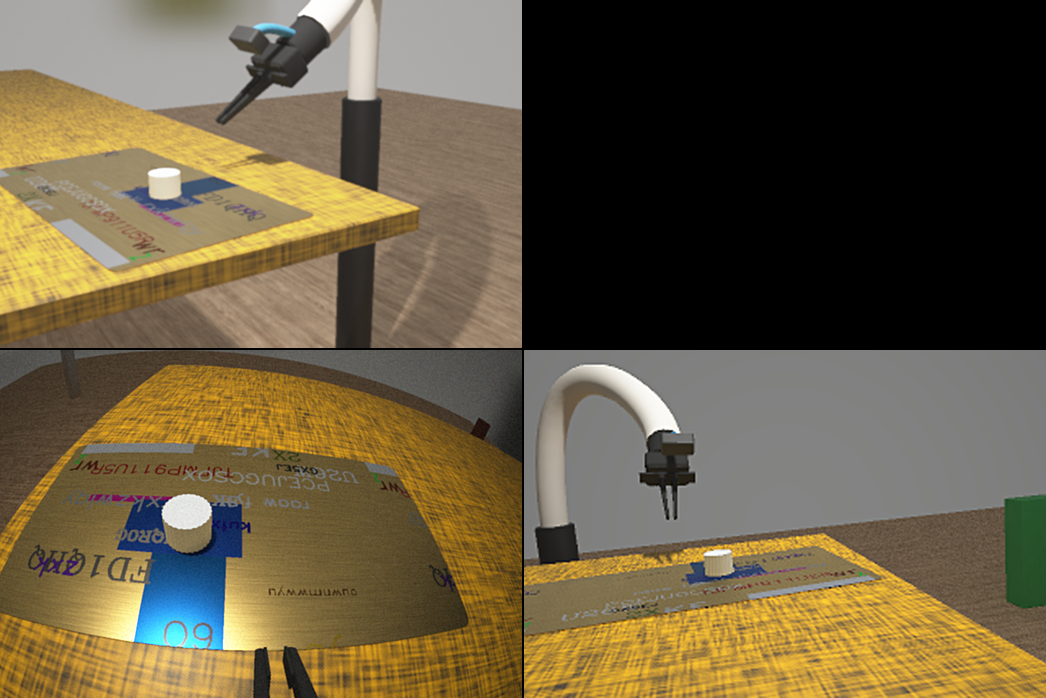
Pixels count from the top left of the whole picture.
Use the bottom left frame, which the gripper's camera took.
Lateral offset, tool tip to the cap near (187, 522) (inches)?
To line the gripper up with the cap near (187, 522), it needs to move 2.0 in to the left.
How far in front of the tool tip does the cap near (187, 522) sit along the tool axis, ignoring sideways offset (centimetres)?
The along-axis distance from the fingertips to the cap near (187, 522) works out to 10.4 cm.
